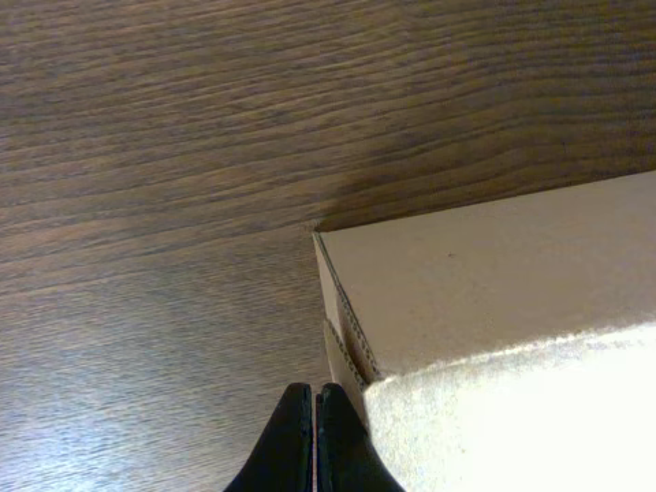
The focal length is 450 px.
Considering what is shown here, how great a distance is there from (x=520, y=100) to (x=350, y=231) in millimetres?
79

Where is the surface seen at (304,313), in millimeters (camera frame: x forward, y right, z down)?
(176, -10, 27)

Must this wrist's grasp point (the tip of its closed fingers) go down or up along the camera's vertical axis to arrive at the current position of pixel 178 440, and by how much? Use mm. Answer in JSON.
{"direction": "down", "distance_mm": 48}

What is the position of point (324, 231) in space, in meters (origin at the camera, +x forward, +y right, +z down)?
(0.167, -0.001, -0.005)

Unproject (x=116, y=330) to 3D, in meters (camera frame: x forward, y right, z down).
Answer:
(0.169, -0.081, 0.032)

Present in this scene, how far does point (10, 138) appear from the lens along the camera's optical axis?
0.487ft

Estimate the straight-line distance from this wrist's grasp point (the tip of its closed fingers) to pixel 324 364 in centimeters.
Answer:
8.8

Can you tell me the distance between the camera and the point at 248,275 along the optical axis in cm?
16.9

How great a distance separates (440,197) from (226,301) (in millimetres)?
91

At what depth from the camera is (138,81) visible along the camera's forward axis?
14.8cm

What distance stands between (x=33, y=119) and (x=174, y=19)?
59 millimetres

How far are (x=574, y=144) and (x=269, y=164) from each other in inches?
4.56

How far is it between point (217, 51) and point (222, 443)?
0.506 feet

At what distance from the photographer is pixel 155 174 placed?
156mm

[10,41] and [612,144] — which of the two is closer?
[10,41]

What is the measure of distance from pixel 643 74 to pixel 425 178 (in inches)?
3.55

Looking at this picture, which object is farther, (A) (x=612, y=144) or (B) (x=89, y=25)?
(A) (x=612, y=144)

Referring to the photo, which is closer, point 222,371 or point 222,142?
point 222,142

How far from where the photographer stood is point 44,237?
0.158m

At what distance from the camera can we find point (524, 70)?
0.161 metres

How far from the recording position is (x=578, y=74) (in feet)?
0.536

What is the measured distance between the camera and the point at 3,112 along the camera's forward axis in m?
0.146

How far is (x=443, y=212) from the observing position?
0.165 metres

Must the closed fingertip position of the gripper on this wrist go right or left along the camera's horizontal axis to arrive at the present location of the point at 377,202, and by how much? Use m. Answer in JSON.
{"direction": "right", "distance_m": 0.021}

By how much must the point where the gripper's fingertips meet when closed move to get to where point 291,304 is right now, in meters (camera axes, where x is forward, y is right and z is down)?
(0.079, -0.012, -0.011)
